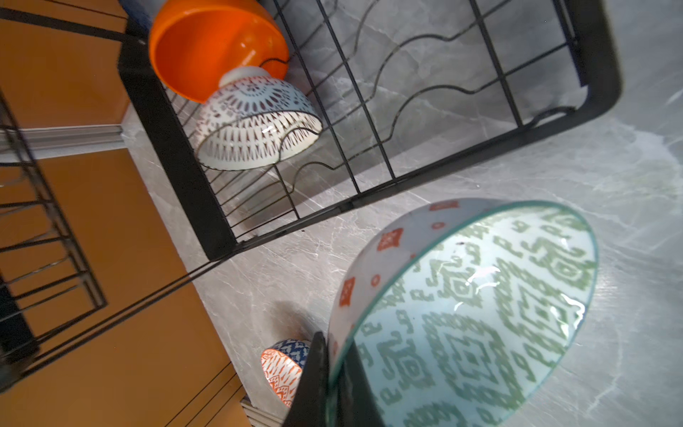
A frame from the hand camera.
Ignore everything else; how wide is the white lattice bowl near [259, 123]? Give it in inches. Tell me briefly. Answer: My estimate is 3.7 in.
Identify the one closer to the camera: the plain orange bowl near [193, 33] or the dish rack near [243, 208]. Tell me briefly. Answer: The plain orange bowl is in front.
Of the two, the pale green patterned bowl near [463, 300] and the white lattice bowl near [259, 123], which one is farther back? Tell me briefly. Answer: That would be the white lattice bowl.
